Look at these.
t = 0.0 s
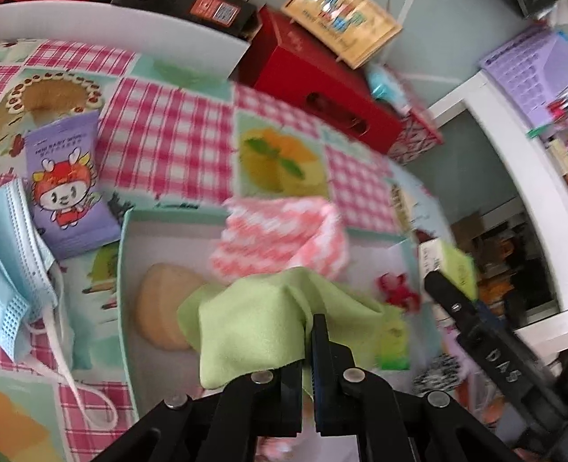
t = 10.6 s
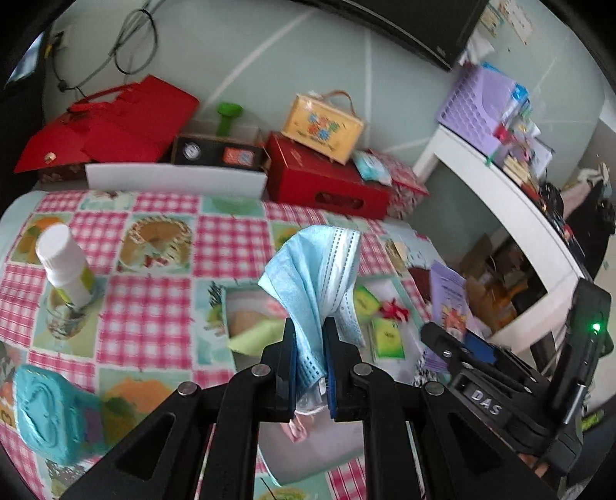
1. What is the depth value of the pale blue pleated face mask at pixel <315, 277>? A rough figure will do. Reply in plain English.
Along the camera's viewing axis, the pale blue pleated face mask at pixel <315, 277> is 120 mm out.
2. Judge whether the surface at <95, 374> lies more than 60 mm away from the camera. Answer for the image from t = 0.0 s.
Yes.
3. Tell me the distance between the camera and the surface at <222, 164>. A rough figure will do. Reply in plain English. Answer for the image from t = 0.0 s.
Relative to the camera, the surface at <222, 164> sits at a depth of 226 mm.
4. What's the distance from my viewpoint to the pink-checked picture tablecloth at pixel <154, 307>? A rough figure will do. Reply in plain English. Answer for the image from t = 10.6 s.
The pink-checked picture tablecloth at pixel <154, 307> appears at a camera distance of 240 mm.
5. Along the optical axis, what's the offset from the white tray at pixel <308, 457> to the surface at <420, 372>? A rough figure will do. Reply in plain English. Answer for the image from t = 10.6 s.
Along the viewing axis, the surface at <420, 372> lies beyond the white tray at pixel <308, 457> by 85 mm.
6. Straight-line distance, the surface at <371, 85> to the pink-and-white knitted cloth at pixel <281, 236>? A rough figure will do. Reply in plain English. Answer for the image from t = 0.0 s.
Going straight from the surface at <371, 85> to the pink-and-white knitted cloth at pixel <281, 236> covers 460 mm.
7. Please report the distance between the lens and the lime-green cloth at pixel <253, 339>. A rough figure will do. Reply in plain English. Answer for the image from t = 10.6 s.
The estimated depth of the lime-green cloth at pixel <253, 339> from the camera is 223 mm.
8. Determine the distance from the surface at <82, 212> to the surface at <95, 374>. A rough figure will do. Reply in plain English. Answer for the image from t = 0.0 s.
The surface at <82, 212> and the surface at <95, 374> are 90 mm apart.
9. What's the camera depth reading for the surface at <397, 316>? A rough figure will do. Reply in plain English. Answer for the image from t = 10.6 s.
The range from the camera to the surface at <397, 316> is 346 mm.
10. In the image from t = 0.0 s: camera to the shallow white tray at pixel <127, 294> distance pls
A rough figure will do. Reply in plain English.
The distance between the camera and the shallow white tray at pixel <127, 294> comes out to 129 mm.
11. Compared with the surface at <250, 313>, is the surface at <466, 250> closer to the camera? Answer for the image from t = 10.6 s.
No.
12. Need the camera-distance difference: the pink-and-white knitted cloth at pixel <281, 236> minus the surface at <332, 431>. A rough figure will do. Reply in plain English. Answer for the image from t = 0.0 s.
The pink-and-white knitted cloth at pixel <281, 236> sits deeper in the scene than the surface at <332, 431>, by 125 mm.
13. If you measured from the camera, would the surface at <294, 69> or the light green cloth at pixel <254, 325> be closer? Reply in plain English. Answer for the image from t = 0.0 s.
Comparing the surface at <294, 69> with the light green cloth at pixel <254, 325>, the nearer to the camera is the light green cloth at pixel <254, 325>.
